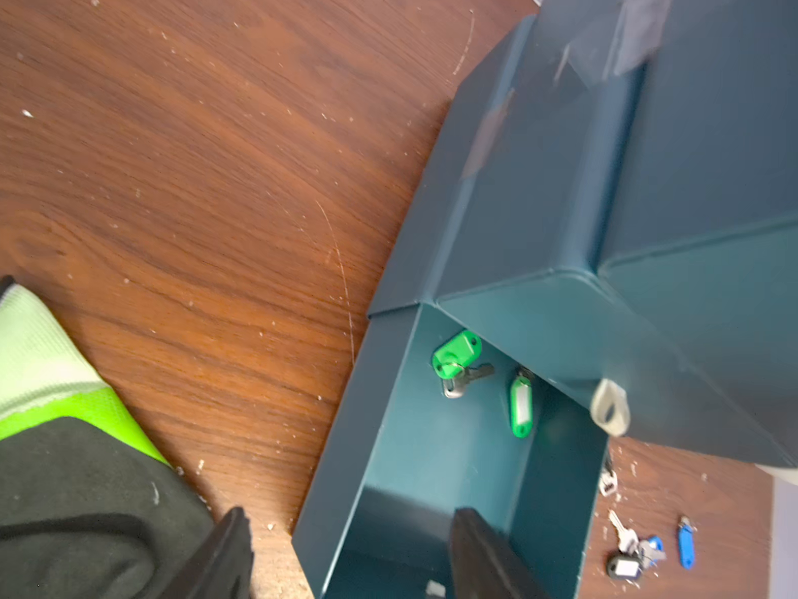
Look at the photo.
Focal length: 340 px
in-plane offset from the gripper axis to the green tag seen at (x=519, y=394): right by 0.141 m; down by 0.090 m
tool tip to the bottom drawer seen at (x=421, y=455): 0.169 m
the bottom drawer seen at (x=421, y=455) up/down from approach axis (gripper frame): down by 0.107 m
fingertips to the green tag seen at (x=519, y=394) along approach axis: 0.163 m
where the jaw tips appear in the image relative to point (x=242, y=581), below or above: above
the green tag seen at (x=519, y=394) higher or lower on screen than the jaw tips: higher
